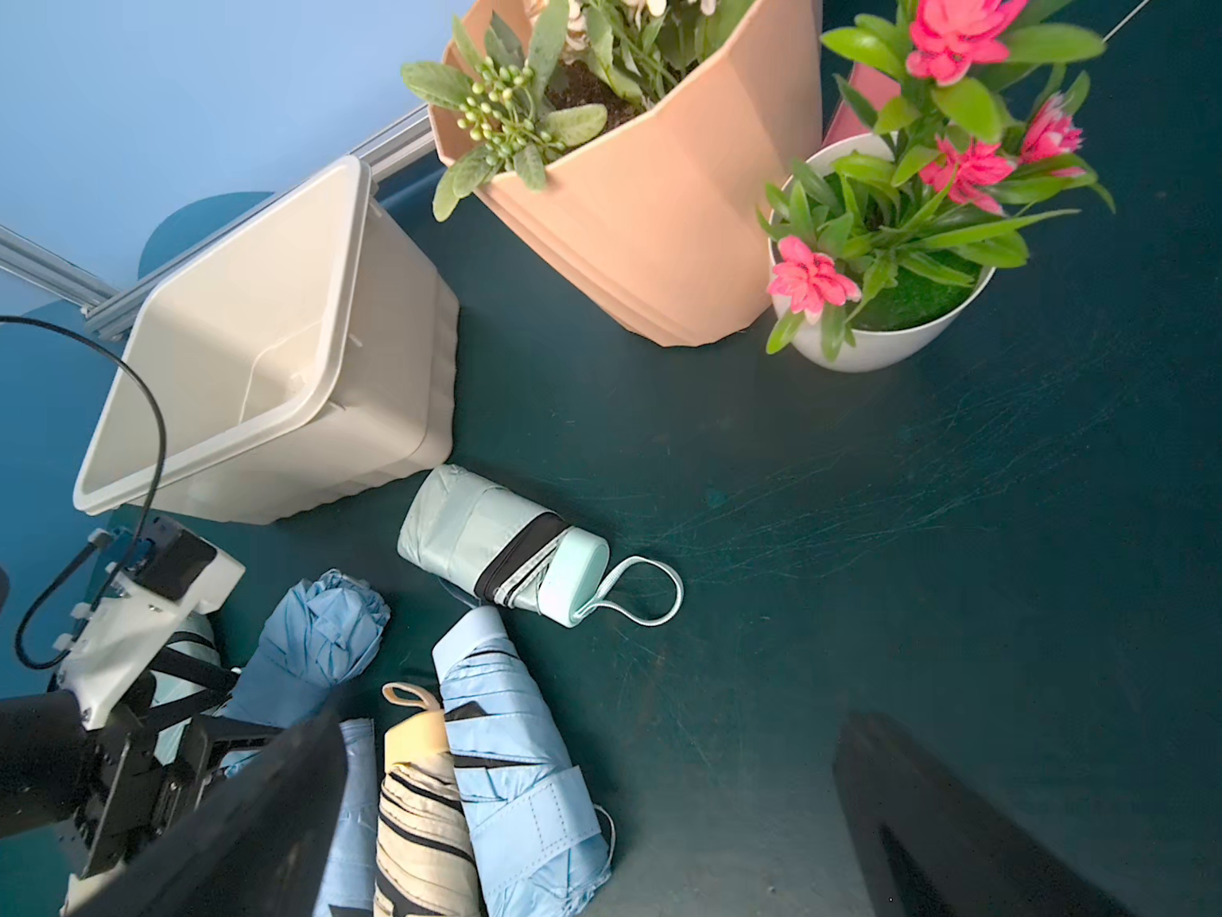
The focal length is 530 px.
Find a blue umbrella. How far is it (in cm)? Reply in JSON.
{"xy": [536, 833], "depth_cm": 27.9}
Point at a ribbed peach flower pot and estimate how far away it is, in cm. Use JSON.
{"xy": [642, 216], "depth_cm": 24.7}
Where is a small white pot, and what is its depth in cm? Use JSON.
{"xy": [886, 349], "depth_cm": 26.0}
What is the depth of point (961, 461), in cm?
27.4
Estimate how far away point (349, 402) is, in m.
0.347
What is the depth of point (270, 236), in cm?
45.2
